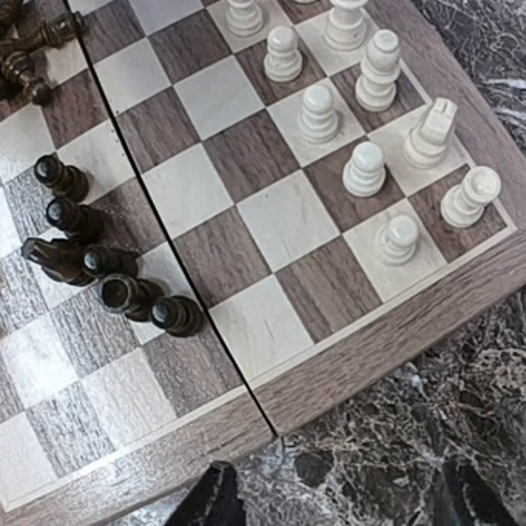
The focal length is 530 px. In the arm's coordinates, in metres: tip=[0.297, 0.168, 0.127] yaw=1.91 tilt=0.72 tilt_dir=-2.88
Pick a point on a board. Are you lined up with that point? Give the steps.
Board: at (71, 414)
Spot straight below the gripper: (321, 421)
Error right in the picture ≈ -0.098 m
Error up in the picture ≈ 0.001 m
Picture right, in the arm's axes = (cos(yaw), sin(yaw)) = (cos(1.91), sin(1.91)) = (-0.333, 0.943)
Picture up, in the arm's axes = (-sin(yaw), cos(yaw)) = (-0.943, -0.333)
Move = error right × picture right + error up × picture up = -0.098 × (-0.333, 0.943) + 0.001 × (-0.943, -0.333) = (0.032, -0.093) m
Goal = tip + move = (0.297, 0.168) + (0.032, -0.093) = (0.329, 0.075) m
Length of the move = √(0.032² + (-0.093)²) = 0.098 m
Lined up (within 0.02 m)? 0.098 ≥ 0.02, so no
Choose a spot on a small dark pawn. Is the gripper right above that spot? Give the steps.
Small dark pawn: at (65, 179)
Spot straight below the gripper: (321, 421)
Error right in the picture ≈ -0.101 m
Error up in the picture ≈ 0.091 m
Picture right, in the arm's axes = (cos(yaw), sin(yaw)) = (cos(1.91), sin(1.91)) = (-0.333, 0.943)
Picture up, in the arm's axes = (-sin(yaw), cos(yaw)) = (-0.943, -0.333)
Move = error right × picture right + error up × picture up = -0.101 × (-0.333, 0.943) + 0.091 × (-0.943, -0.333) = (-0.052, -0.126) m
Goal = tip + move = (0.297, 0.168) + (-0.052, -0.126) = (0.245, 0.042) m
Length of the move = √((-0.052)² + (-0.126)²) = 0.136 m
Lined up (within 0.02 m)? 0.136 ≥ 0.02, so no
